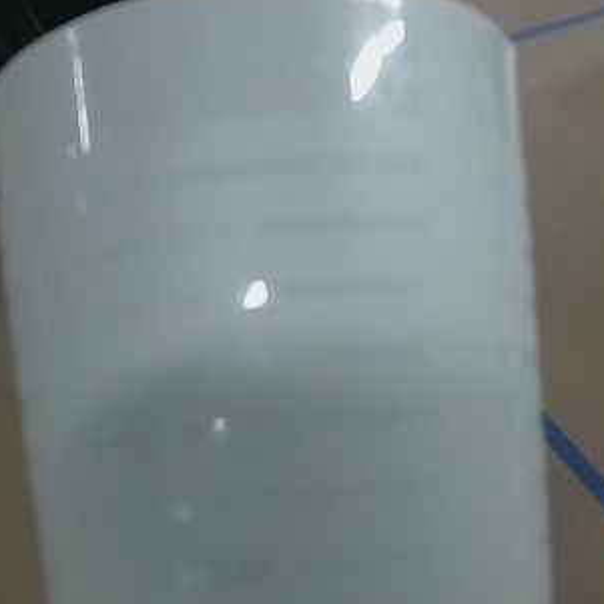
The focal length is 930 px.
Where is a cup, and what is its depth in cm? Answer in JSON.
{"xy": [259, 183], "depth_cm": 11.9}
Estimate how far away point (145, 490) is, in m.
0.114
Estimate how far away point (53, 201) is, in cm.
14.1
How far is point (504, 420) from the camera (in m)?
0.121
